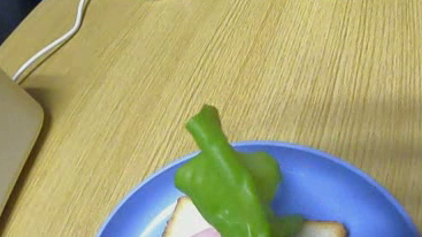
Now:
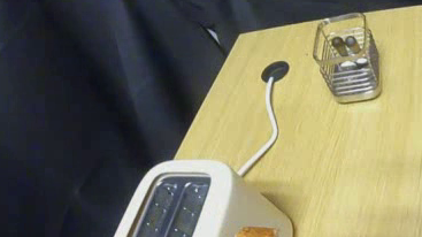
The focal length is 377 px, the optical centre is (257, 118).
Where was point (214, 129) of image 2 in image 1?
[29, 29]
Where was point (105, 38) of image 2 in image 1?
out of view
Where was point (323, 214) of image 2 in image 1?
[82, 108]
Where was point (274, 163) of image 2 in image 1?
[61, 58]
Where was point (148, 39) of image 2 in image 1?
out of view
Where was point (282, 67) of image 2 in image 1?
out of view
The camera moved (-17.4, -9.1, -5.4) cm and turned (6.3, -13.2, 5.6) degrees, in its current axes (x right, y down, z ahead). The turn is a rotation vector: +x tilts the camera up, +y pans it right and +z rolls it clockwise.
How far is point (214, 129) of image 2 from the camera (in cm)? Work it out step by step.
Same point in image 1: (29, 29)
Lens distortion: too large to triangulate
Estimated depth ≈ 66.2 cm
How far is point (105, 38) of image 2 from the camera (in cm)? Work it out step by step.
Same point in image 1: out of view, so can't triangulate
Estimated depth ≈ 93.0 cm
